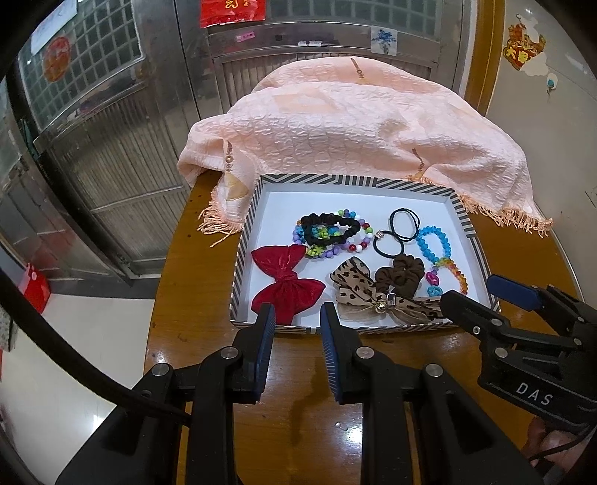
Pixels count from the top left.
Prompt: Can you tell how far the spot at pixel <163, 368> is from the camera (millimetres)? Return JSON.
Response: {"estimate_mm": 65}

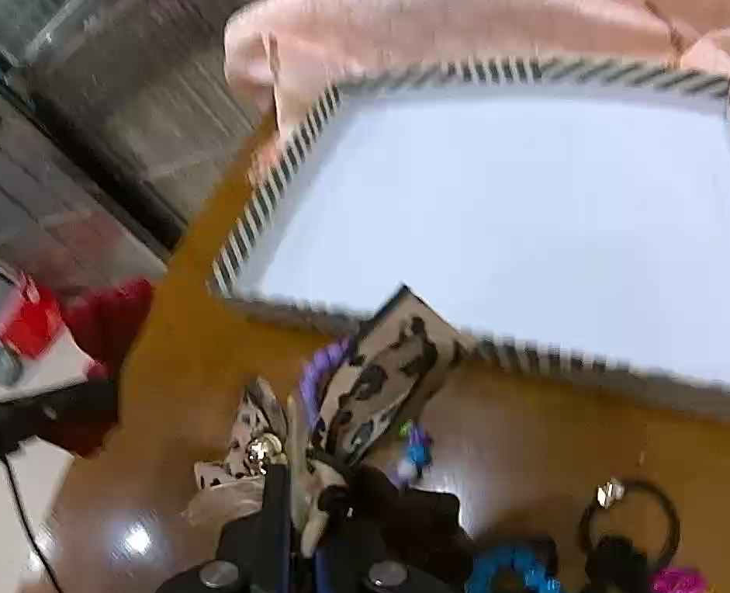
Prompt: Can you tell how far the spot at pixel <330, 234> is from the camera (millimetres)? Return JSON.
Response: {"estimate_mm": 338}

